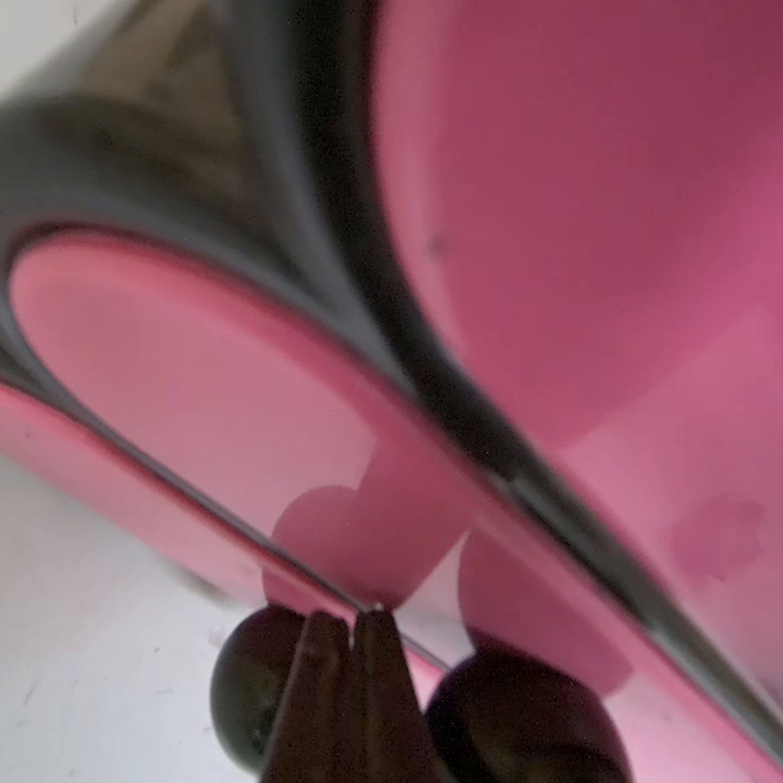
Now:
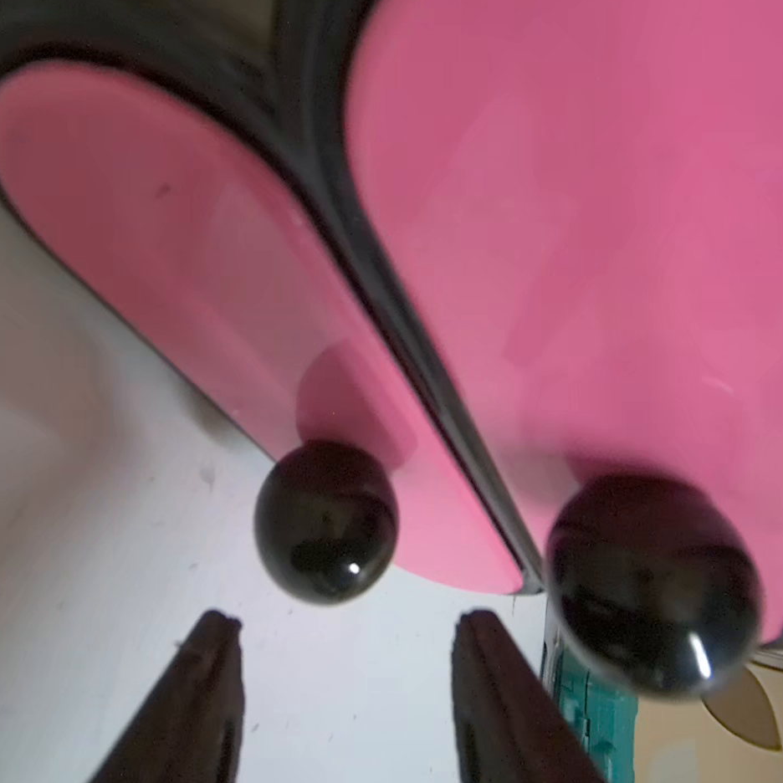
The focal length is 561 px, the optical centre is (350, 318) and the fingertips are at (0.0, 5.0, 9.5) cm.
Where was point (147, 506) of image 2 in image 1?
[151, 676]
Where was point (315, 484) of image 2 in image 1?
[261, 653]
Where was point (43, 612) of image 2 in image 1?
[52, 780]
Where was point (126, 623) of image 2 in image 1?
out of view
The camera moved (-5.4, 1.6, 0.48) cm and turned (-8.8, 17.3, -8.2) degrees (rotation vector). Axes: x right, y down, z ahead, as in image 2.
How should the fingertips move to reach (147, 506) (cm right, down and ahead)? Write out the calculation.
Same point in image 1: (151, 676)
Lens distortion: small
Without the rotation = (151, 676) rotated by (8.8, -17.3, 8.2) degrees = (-93, 570)
Parallax in x = -93 - 147 = -240 px
Pixels from centre = -93 - 350 = -443 px
Depth = (focal length * move right - pixels from centre * move ahead) / parallax = (561 * (-5.4) - (-443) * 0.48) / (-240) = (-3029.4 - (-212.64)) / (-240) = -2816.76 / (-240) = 11.7 cm
Right of the camera ~ -4.3 cm
Down from the camera ~ 3.7 cm
Offset = (right, down, depth) - fingertips = (-4.3, 3.7, 11.7) - (0.0, 5.0, 9.5) = (-4.3, -1.3, 2.2) cm
Would closing now pinch that exact spot? no
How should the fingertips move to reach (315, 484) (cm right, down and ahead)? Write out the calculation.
Same point in image 1: (261, 653)
Lens distortion: small
Without the rotation = (261, 653) rotated by (8.8, -17.3, 8.2) degrees = (43, 546)
Parallax in x = 43 - 315 = -272 px
Pixels from centre = 43 - 350 = -307 px
Depth = (focal length * move right - pixels from centre * move ahead) / parallax = (561 * (-5.4) - (-307) * 0.48) / (-272) = (-3029.4 - (-147.36)) / (-272) = -2882.04 / (-272) = 10.6 cm
Right of the camera ~ -0.7 cm
Down from the camera ~ 2.9 cm
Offset = (right, down, depth) - fingertips = (-0.7, 2.9, 10.6) - (0.0, 5.0, 9.5) = (-0.7, -2.1, 1.1) cm
Would closing now pinch that exact spot? no
